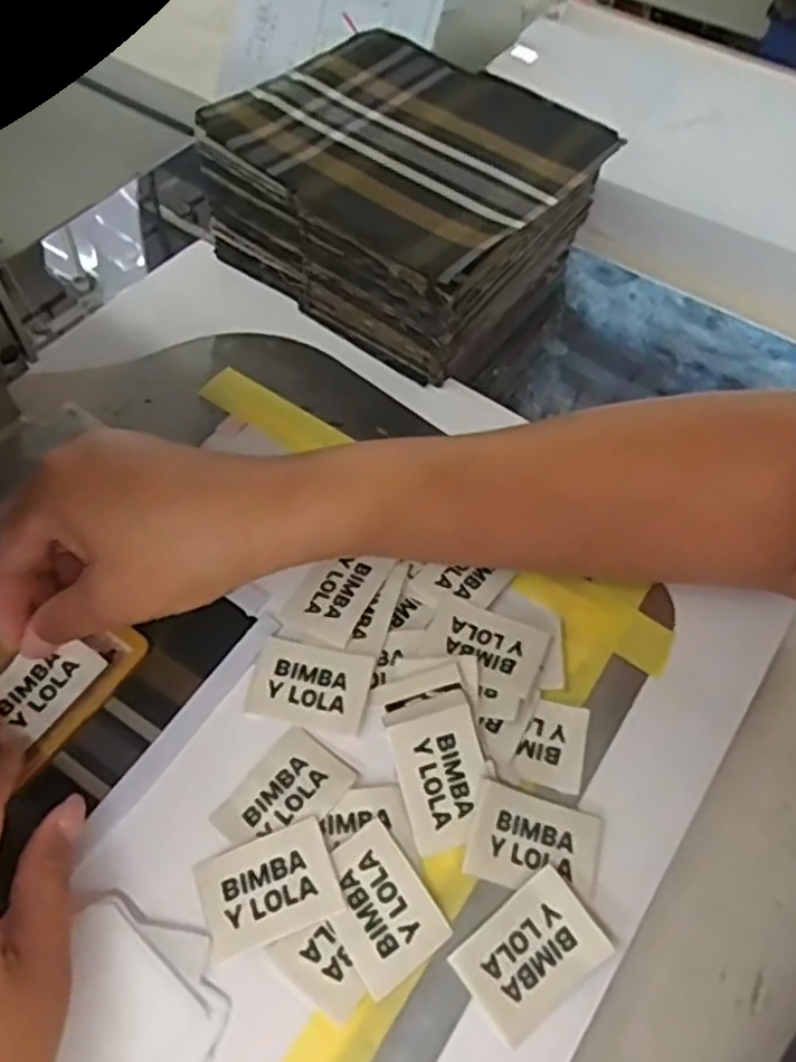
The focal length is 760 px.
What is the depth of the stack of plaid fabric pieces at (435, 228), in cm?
43.0
